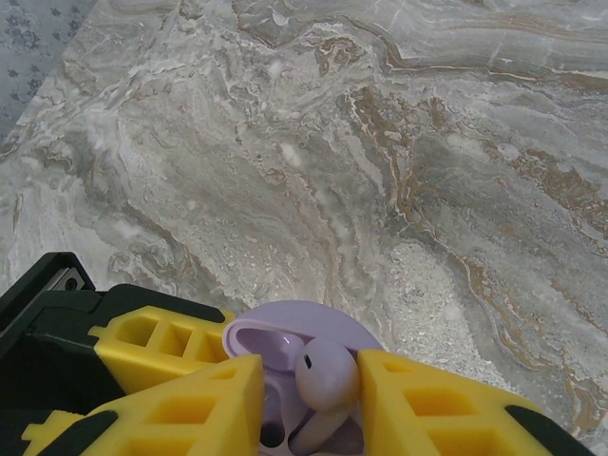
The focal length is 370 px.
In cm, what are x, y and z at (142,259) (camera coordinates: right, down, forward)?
(-16.6, 3.3, 37.7)

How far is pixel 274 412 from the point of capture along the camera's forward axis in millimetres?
96

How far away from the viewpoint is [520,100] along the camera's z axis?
302 mm

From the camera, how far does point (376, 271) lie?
29.8cm

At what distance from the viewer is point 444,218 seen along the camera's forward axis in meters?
0.293

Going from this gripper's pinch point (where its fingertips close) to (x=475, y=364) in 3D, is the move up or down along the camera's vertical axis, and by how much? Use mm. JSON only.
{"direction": "down", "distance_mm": 59}

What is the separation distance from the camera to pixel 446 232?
289 millimetres

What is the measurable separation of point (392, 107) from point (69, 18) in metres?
0.547

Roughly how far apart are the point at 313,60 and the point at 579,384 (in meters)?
0.356

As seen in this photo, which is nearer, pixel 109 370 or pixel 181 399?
pixel 181 399

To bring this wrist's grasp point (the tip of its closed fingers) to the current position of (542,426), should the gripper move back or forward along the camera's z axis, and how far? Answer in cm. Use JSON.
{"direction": "back", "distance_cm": 3.6}

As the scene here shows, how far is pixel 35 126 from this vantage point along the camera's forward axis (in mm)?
512

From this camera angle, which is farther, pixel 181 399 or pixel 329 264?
pixel 329 264

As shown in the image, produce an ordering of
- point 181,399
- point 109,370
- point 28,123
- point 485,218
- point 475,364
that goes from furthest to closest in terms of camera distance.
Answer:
1. point 28,123
2. point 485,218
3. point 475,364
4. point 109,370
5. point 181,399

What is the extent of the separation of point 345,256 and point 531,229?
140 mm

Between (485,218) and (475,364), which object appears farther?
(485,218)

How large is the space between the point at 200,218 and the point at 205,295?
0.260 feet

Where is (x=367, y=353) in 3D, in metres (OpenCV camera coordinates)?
(0.014, 0.030, 0.087)

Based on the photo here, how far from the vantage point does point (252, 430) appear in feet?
0.264

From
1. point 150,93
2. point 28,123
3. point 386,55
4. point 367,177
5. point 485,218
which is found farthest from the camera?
point 28,123

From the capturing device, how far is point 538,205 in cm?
27.4

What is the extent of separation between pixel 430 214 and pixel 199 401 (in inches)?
10.27

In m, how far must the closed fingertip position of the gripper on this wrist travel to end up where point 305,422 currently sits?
0.015

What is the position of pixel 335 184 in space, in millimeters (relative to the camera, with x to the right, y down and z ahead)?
(27, -38, 333)

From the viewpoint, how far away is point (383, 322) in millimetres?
284

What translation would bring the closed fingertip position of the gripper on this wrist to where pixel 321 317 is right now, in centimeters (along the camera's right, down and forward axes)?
(0.3, -1.1, 0.9)
